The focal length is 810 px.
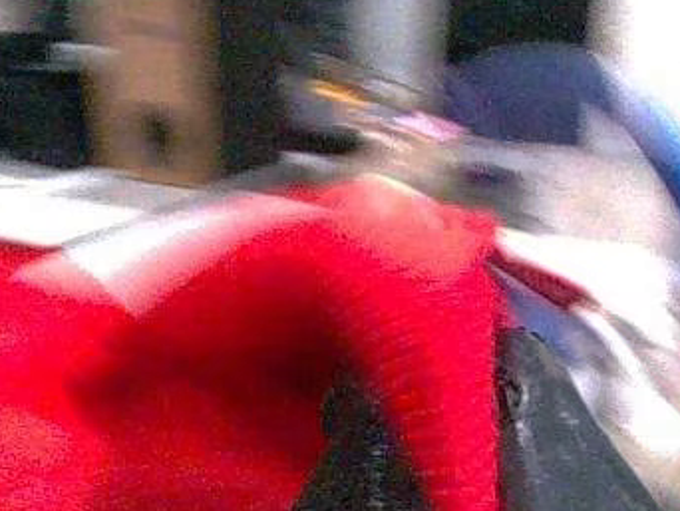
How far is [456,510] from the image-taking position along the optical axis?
6.0cm

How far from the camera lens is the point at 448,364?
0.066 metres

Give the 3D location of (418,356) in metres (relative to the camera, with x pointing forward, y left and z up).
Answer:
(0.067, -0.007, -0.008)

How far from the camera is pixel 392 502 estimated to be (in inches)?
2.46

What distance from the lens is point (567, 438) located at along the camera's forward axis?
6.6 cm

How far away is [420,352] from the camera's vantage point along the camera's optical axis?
0.219ft

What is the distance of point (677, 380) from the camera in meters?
0.749

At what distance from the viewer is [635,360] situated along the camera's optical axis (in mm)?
762

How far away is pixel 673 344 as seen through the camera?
758 millimetres

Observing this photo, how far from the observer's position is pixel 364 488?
64mm
